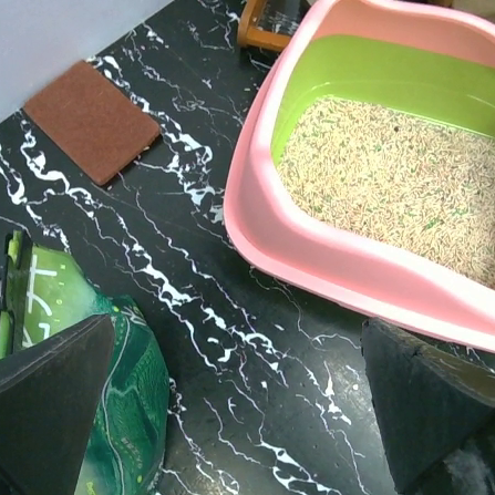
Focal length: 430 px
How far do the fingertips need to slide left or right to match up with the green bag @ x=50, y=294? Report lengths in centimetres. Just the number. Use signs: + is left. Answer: 13.4
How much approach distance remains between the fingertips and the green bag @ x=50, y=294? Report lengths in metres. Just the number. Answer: 0.103
